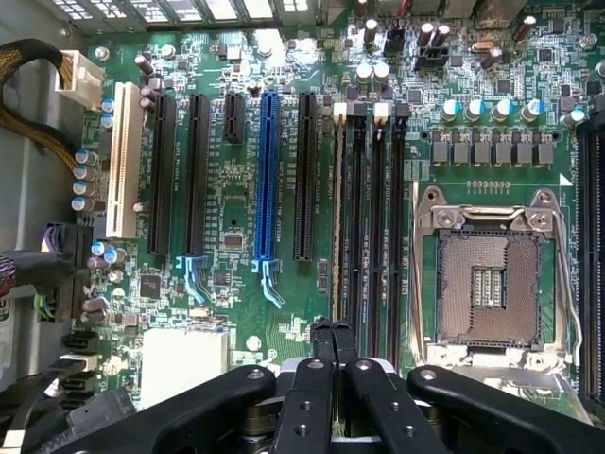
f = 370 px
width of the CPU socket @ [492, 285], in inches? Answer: 3.1
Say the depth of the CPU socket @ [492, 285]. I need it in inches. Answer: 7.4
